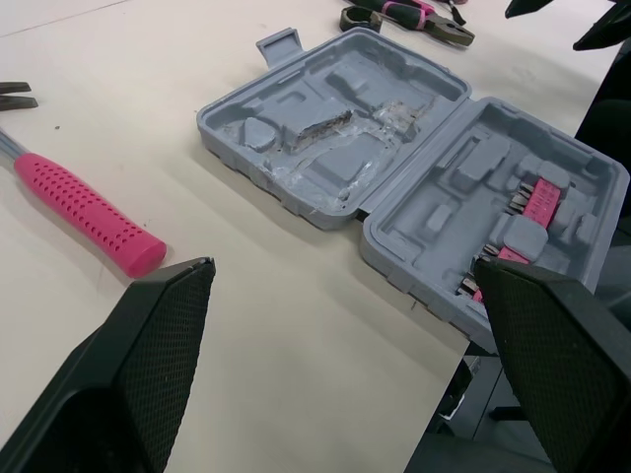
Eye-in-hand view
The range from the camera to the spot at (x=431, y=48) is 40.1 cm.
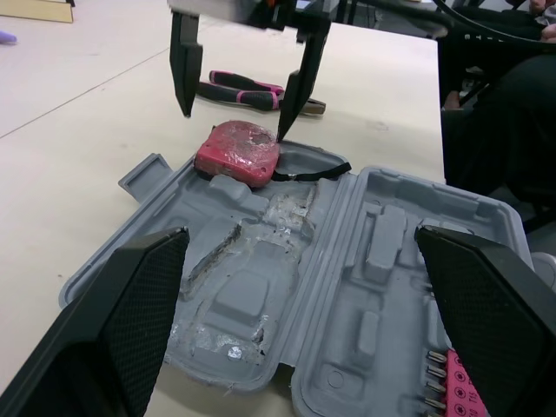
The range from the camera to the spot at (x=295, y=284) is 21.0 cm.
